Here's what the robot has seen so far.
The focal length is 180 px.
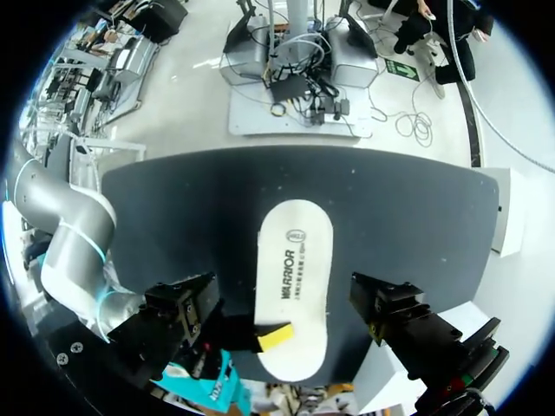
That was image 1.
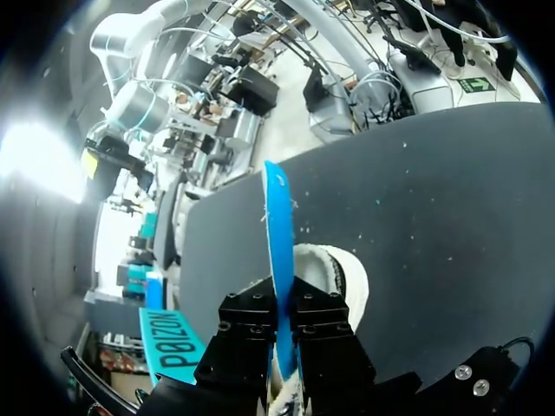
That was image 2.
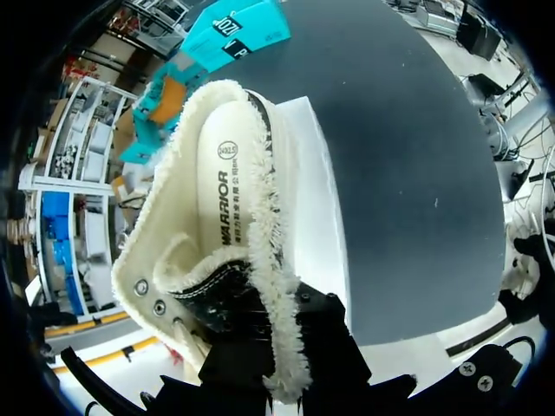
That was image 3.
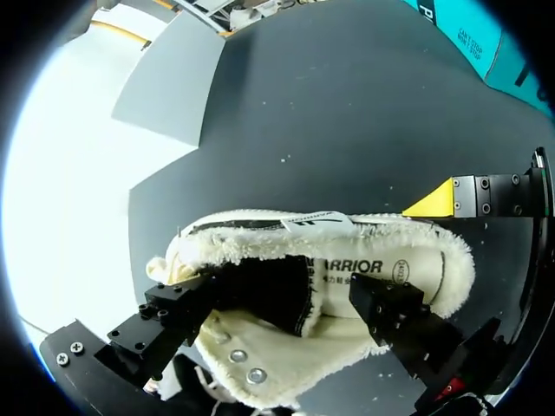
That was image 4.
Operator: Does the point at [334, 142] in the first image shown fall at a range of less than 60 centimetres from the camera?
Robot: No
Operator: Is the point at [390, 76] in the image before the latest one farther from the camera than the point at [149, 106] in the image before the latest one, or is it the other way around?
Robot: The point at [149, 106] in the image before the latest one
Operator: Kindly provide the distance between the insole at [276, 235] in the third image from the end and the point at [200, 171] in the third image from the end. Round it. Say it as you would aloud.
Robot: Three hundred twenty-two centimetres
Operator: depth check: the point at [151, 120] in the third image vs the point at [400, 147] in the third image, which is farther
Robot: The point at [151, 120] in the third image
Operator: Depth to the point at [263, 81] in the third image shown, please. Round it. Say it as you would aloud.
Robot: Thirty-six centimetres
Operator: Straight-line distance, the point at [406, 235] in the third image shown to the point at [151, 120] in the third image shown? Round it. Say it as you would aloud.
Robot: One hundred ninety-five centimetres
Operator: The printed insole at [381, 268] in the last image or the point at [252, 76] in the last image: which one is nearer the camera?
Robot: The printed insole at [381, 268] in the last image
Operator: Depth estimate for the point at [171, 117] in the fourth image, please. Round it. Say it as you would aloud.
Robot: Eighteen centimetres
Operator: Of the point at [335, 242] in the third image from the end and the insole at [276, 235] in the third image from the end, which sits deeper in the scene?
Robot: The point at [335, 242] in the third image from the end
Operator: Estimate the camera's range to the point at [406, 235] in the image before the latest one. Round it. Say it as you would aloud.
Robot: Twenty-five centimetres
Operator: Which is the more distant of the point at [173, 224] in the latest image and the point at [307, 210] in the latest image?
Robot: The point at [173, 224] in the latest image
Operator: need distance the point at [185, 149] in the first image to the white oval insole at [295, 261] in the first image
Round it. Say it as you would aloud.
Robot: One hundred nineteen centimetres
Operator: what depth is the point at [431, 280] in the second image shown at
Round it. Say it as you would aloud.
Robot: Ten centimetres
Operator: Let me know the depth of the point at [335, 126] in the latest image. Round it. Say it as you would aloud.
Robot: Fourteen centimetres
